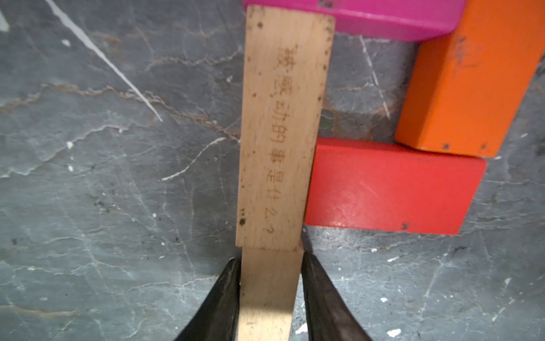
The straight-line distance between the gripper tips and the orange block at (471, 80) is 10.2 cm.
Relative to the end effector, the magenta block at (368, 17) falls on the right.
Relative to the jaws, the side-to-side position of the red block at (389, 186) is 4.1 cm to the right.
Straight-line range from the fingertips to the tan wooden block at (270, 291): 1.4 cm.
